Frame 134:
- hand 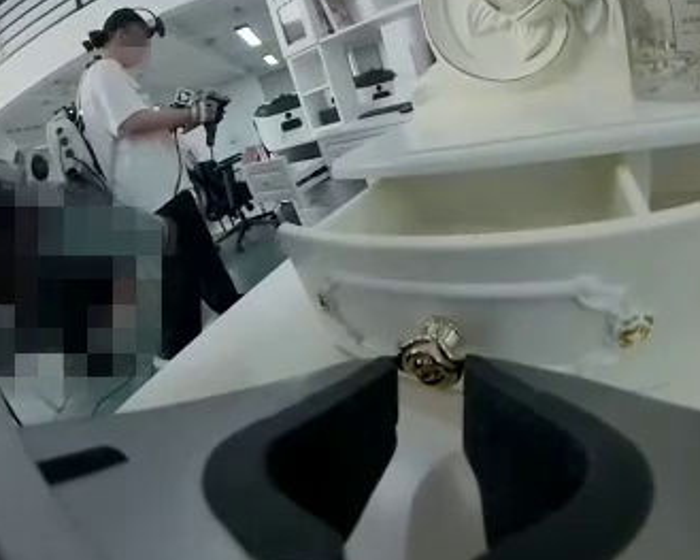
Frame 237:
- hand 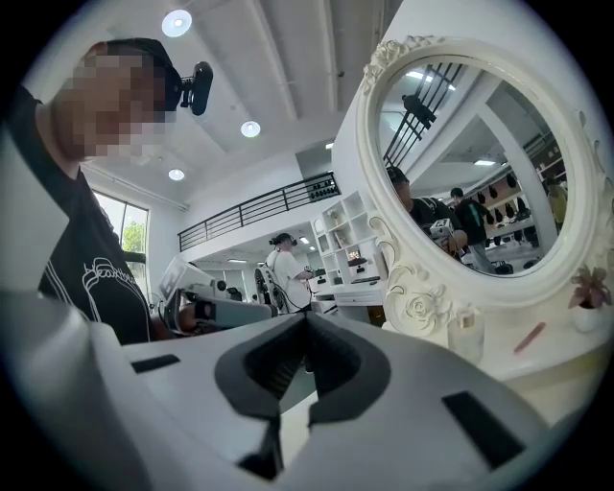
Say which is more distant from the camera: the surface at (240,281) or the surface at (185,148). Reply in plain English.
The farther one is the surface at (240,281).
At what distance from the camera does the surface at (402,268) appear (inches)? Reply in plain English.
That's 11.2 inches.
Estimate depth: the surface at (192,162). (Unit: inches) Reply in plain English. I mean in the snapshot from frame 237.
Depth: 152.1 inches.
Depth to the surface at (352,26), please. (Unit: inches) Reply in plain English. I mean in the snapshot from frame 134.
Close to 55.1 inches.
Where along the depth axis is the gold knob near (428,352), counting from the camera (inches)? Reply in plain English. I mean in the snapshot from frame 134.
Roughly 4.4 inches from the viewpoint.
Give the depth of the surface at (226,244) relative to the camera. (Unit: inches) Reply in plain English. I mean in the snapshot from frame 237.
Somewhere near 160.2 inches.
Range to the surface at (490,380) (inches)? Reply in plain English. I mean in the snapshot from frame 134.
Looks like 3.2 inches.
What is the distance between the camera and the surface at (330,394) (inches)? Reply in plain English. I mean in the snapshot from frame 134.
The surface at (330,394) sits about 3.4 inches away.
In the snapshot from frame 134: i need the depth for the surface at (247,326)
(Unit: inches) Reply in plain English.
I'd estimate 10.3 inches.
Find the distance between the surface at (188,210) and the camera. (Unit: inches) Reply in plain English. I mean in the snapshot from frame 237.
Looks like 178.4 inches.
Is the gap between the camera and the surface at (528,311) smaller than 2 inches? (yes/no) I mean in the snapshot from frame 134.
no
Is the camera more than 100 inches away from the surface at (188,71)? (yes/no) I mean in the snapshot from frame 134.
yes
